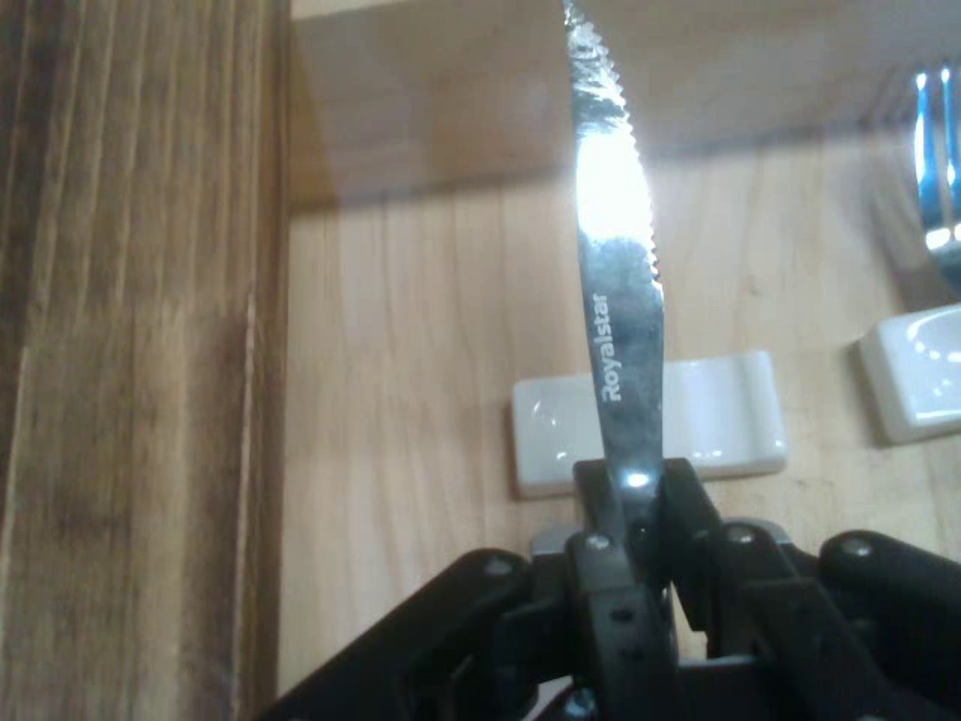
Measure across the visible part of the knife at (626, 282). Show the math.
True size ≈ 1.4 cm
Edge pixels: (583, 287), (658, 279)
Apparent size = √((658 - 583)² + (287 - 279)²) = 75 px
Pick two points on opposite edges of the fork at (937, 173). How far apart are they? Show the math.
True size ≈ 5.5 cm
Edge pixels: (937, 72), (937, 265)
Apparent size = 265 - 72 = 193 px
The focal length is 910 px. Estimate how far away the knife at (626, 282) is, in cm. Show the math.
Depth = focal length × true size / apparent size = 910 × 1.4 / 75 = 17.0 cm
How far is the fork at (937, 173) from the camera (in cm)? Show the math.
Depth = focal length × true size / apparent size = 910 × 5.5 / 193 = 25.9 cm
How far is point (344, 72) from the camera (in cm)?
24.1
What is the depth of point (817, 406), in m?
0.258
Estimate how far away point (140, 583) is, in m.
0.164
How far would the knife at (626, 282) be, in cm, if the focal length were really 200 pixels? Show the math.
Depth = focal length × true size / apparent size = 200 × 1.4 / 75 = 3.7 cm
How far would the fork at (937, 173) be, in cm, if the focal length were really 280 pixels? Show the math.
Depth = focal length × true size / apparent size = 280 × 5.5 / 193 = 8.0 cm
